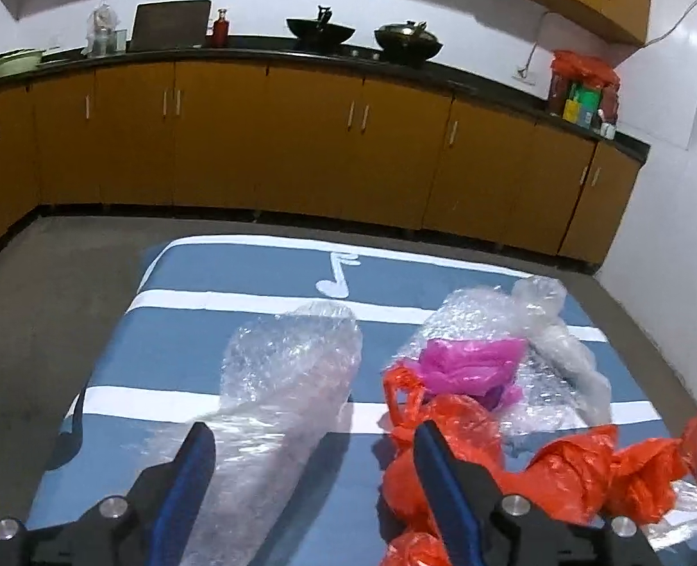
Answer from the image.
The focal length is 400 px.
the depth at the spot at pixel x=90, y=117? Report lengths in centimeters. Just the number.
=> 134.2
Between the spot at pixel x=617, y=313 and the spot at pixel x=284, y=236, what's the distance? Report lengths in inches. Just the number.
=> 67.2
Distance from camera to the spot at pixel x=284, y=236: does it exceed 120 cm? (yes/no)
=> yes
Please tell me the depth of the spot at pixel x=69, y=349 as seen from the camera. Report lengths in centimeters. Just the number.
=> 90.0
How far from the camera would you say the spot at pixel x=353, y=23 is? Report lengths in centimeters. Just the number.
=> 174.7
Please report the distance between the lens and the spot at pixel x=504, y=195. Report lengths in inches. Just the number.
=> 68.9
